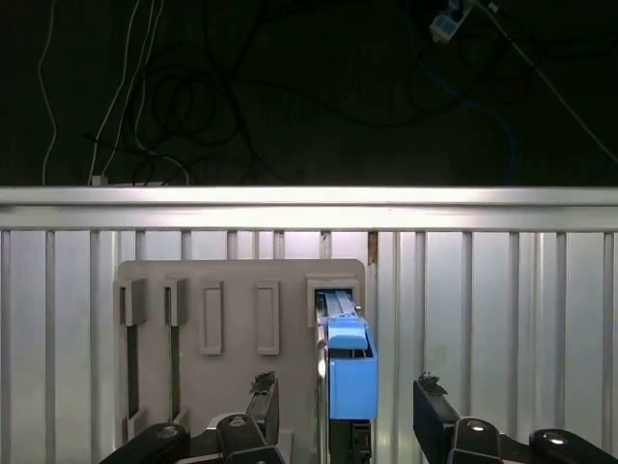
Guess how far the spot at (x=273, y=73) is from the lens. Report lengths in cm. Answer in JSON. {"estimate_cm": 115.2}
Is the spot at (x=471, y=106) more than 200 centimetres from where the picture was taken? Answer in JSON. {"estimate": false}
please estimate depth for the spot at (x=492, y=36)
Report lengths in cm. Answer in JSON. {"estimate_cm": 113.6}
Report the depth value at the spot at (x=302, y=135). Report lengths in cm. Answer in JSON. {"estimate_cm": 115.4}
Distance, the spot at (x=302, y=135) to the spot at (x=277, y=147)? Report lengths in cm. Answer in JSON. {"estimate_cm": 8.4}
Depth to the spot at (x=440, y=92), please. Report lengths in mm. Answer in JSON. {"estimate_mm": 1145}
